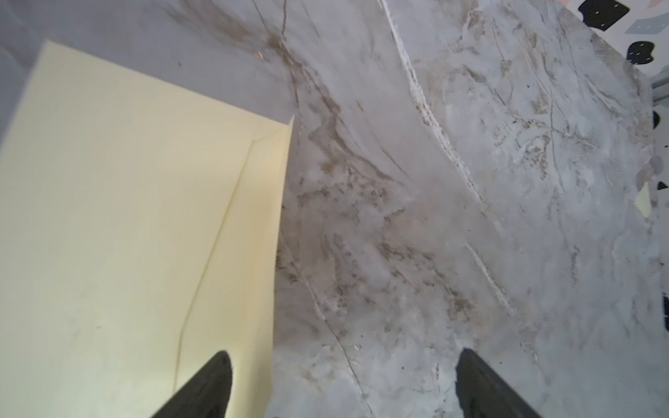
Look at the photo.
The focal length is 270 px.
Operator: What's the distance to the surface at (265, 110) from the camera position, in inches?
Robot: 6.2 in
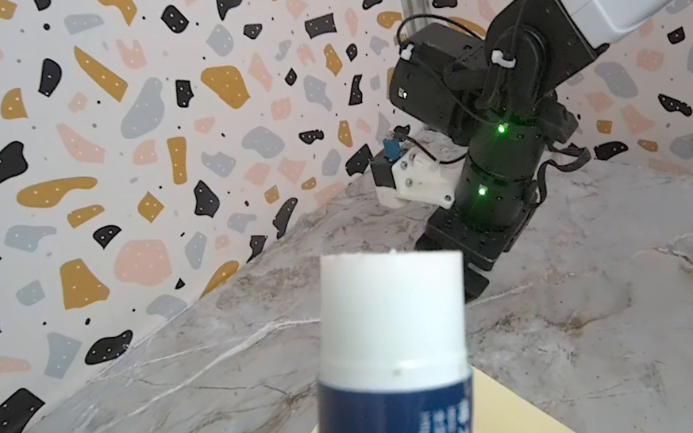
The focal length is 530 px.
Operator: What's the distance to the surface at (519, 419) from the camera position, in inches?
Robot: 15.4 in
